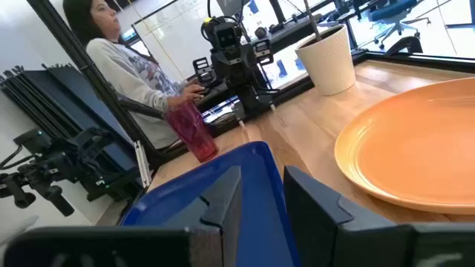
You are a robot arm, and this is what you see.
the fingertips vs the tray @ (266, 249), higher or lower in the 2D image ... higher
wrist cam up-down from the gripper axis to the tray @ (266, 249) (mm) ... down 188
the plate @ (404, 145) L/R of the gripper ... right
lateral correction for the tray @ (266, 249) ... right
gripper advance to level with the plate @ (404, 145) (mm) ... 215
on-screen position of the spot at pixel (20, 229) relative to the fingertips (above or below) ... below
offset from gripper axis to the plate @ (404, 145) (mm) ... right 223, then down 78
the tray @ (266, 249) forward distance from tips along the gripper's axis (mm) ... 138
